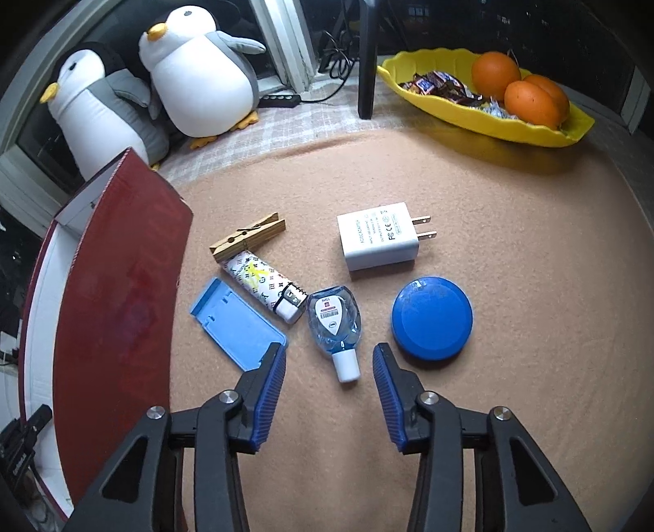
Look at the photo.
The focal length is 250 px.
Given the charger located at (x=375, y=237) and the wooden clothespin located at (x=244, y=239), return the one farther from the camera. The wooden clothespin
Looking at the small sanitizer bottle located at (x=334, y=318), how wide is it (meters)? Approximately 0.028m
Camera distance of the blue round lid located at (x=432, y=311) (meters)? Approximately 0.136m
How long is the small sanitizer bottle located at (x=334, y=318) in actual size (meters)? Approximately 0.056m
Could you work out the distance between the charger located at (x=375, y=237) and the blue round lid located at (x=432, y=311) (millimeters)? Approximately 55mm
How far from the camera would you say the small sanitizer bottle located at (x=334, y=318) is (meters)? Approximately 0.143m
